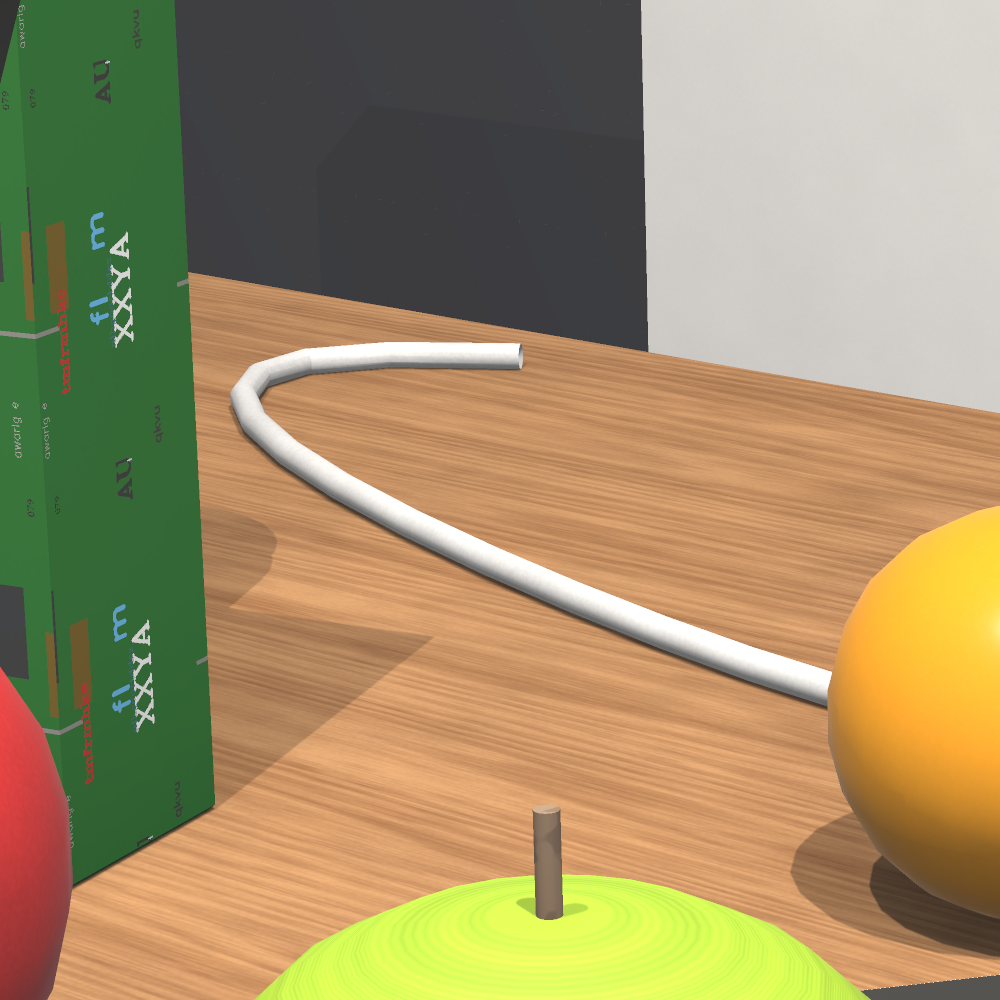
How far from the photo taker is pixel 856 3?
118.2cm

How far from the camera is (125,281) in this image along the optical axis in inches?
23.04

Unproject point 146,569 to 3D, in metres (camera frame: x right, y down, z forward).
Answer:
(-0.051, 0.010, 0.598)

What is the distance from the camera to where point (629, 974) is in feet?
1.200

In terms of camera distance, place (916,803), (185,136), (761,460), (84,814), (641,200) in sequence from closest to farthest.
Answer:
(916,803) → (84,814) → (761,460) → (641,200) → (185,136)

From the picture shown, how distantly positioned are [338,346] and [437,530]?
14.7 centimetres

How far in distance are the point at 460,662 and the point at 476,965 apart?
12.60 inches

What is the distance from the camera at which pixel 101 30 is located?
1.882 feet

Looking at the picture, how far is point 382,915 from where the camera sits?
0.386 metres

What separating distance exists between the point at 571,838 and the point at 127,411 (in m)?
0.090

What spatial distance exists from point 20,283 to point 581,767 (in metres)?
0.125

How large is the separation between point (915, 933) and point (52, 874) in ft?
0.445

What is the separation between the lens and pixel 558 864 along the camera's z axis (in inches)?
14.72

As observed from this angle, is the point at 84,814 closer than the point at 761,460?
Yes

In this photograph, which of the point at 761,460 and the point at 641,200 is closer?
the point at 761,460

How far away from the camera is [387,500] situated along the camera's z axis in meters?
0.766

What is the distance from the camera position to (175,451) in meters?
0.601

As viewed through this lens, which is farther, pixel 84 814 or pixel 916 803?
pixel 84 814

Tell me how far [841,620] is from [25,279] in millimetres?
192

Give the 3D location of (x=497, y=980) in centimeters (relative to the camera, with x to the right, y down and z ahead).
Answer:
(0.0, 4.2, 36.5)

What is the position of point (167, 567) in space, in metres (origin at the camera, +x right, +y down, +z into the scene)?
(-0.048, 0.010, 0.602)

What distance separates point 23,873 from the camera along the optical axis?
1.562 feet

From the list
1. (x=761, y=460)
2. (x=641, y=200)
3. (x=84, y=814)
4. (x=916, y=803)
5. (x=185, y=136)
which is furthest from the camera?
(x=185, y=136)
